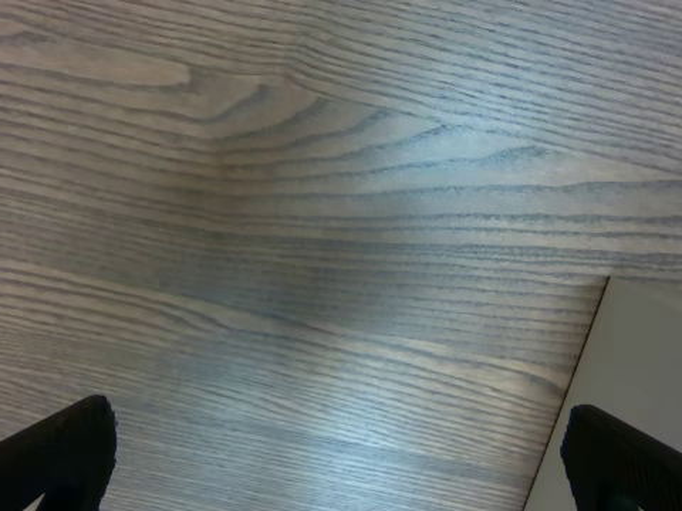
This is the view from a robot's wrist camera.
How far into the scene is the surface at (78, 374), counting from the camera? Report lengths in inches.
The camera is separated from the surface at (78, 374) by 10.7 inches.
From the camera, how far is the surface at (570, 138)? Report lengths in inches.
The camera is separated from the surface at (570, 138) by 9.3 inches.
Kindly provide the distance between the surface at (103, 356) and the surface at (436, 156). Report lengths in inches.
The real-world distance between the surface at (103, 356) and the surface at (436, 156) is approximately 8.7 inches.
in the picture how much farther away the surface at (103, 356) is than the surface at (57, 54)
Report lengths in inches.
The surface at (103, 356) sits deeper in the scene than the surface at (57, 54), by 1.5 inches.
